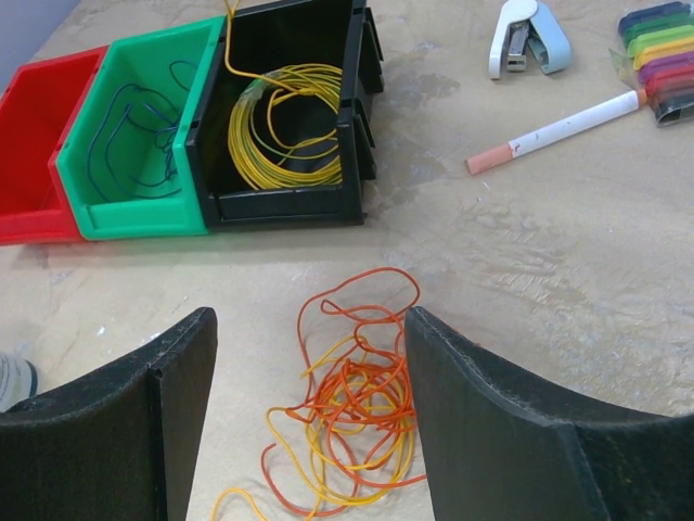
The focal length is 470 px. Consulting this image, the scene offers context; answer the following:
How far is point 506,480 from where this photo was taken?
0.072m

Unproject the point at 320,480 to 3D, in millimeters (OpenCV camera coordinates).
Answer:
(-16, 128, 272)

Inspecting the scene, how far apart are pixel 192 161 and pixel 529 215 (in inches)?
9.12

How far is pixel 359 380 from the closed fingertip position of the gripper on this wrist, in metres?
0.155

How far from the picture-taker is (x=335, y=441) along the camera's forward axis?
280 millimetres

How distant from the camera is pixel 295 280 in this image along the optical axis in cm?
34.1

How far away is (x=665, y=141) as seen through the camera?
31.6 centimetres

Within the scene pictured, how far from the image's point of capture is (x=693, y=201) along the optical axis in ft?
0.961

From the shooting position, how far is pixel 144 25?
0.578 metres

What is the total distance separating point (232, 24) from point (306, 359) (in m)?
0.274

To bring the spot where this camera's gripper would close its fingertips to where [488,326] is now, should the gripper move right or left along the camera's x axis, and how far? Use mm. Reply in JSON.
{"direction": "right", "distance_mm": 97}

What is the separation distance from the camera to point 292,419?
0.294m

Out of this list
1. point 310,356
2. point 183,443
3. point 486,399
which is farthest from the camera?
point 310,356

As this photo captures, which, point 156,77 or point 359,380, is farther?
point 156,77

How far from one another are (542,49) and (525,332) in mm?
216

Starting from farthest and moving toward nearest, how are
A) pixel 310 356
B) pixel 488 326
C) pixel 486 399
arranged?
1. pixel 310 356
2. pixel 488 326
3. pixel 486 399

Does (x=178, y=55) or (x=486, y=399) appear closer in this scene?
(x=486, y=399)

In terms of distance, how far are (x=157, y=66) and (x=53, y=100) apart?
0.135 metres

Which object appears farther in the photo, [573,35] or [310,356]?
[573,35]

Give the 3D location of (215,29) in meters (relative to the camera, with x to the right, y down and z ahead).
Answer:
(-0.108, -0.188, 0.379)

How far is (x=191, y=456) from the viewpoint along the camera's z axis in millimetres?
114

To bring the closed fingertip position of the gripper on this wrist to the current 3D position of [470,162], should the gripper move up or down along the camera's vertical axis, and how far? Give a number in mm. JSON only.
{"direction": "up", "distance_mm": 86}

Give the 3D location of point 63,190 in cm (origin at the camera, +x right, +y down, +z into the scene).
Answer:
(-22.8, -5.6, 36.3)

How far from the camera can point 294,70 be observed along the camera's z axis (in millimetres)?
401

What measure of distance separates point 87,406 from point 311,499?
23.1 cm

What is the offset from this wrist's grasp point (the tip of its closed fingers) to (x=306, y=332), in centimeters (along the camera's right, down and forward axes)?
(-1.6, 3.1, 17.0)

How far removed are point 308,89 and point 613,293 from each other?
0.908 ft
